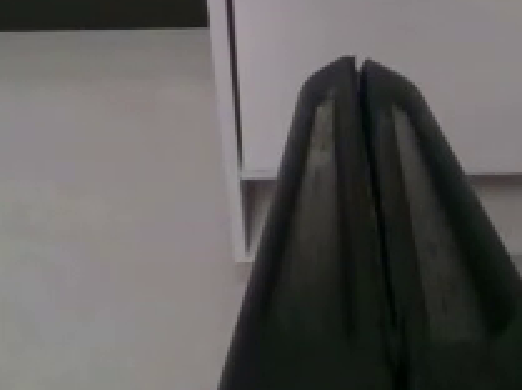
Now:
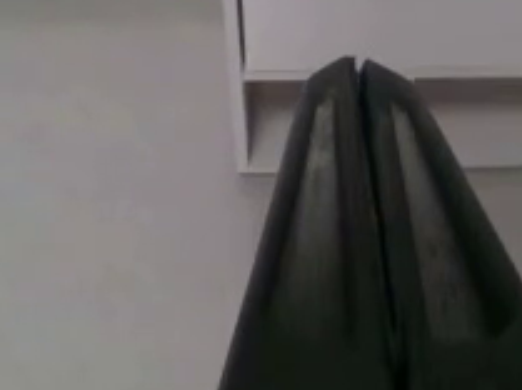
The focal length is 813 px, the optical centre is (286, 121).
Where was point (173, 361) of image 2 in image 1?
out of view
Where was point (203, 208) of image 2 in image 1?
[195, 303]
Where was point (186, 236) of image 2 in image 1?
[176, 335]
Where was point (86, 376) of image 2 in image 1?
out of view
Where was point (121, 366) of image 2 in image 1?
out of view
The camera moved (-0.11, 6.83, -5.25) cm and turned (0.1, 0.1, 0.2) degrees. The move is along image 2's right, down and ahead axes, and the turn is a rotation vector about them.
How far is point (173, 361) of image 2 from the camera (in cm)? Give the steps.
Match in image 1: out of view, so can't triangulate
Depth by eye ≈ 59.7 cm
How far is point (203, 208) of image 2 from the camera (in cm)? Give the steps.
Match in image 1: (195, 303)
Lens distortion: small
Without the rotation = (195, 303) rotated by (-0.1, -0.1, -0.2) degrees = (194, 305)
Disparity in y = 305 - 208 = 97 px
Pixels from centre = 305 - 121 = 184 px
Depth = (focal length · move down - pixels from centre · move ahead) / disparity = (813 · 6.83 - 184 · (-5.25)) / 97 = (5552.79 - (-966)) / 97 = 6518.79 / 97 = 67.2 cm
